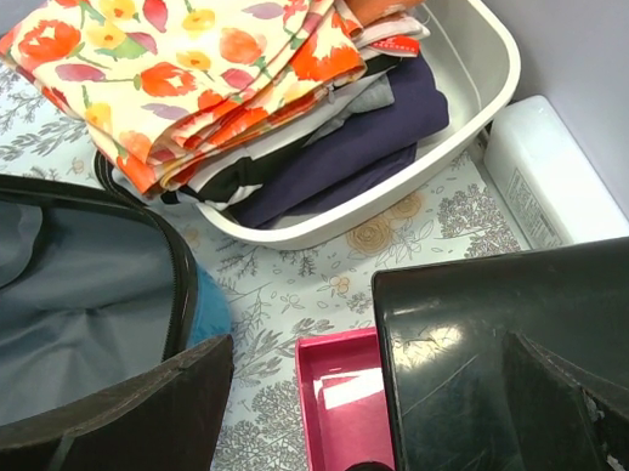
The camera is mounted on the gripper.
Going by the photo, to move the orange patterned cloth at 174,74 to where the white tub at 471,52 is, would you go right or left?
right

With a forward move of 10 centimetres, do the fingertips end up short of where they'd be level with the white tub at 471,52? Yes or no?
yes

